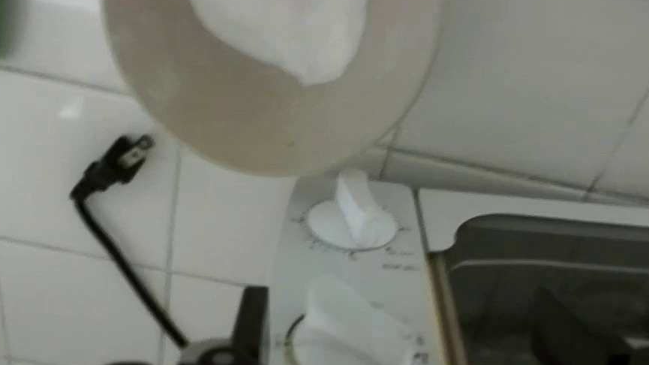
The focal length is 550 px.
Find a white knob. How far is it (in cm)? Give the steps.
Location: (348, 219)
Edge pixels: (318, 237), (375, 201)
Apparent size = sqrt((375 - 318)^2 + (237 - 201)^2) = 67 px
True size ≈ 3.0 cm
Distance from the camera = focal length * true size / apparent size = 550 * 3.0 / 67 = 24.6 cm
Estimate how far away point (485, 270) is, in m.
0.265
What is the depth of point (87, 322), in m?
0.381
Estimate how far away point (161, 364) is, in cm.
40.0
